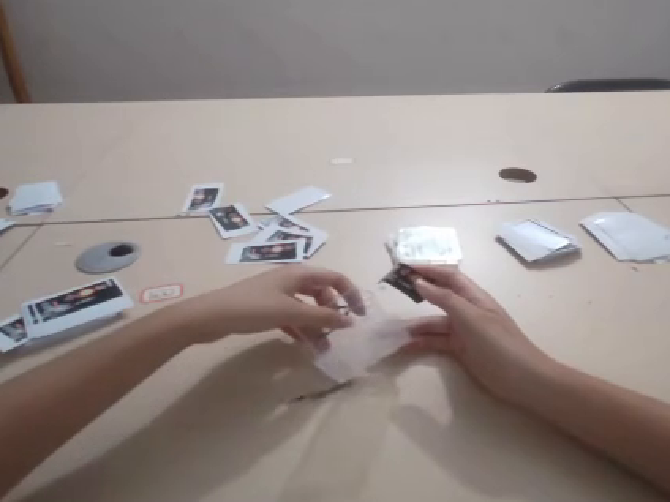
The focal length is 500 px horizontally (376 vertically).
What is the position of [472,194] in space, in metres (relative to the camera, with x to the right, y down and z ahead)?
(0.182, -0.098, 0.635)

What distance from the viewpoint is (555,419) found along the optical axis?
1.142ft

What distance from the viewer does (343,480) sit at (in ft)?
1.170

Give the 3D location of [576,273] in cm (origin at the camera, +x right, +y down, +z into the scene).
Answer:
(25.3, 3.1, 51.2)

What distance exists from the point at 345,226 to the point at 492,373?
0.296 meters

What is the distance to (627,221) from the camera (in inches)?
22.68

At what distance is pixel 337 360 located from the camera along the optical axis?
41.9cm

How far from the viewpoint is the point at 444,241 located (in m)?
0.550

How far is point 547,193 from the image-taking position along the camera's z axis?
0.636m

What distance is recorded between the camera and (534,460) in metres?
0.348

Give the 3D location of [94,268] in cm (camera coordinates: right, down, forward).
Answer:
(-24.7, 2.0, 55.9)

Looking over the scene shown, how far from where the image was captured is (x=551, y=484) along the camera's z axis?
335mm

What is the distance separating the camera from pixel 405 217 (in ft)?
1.942
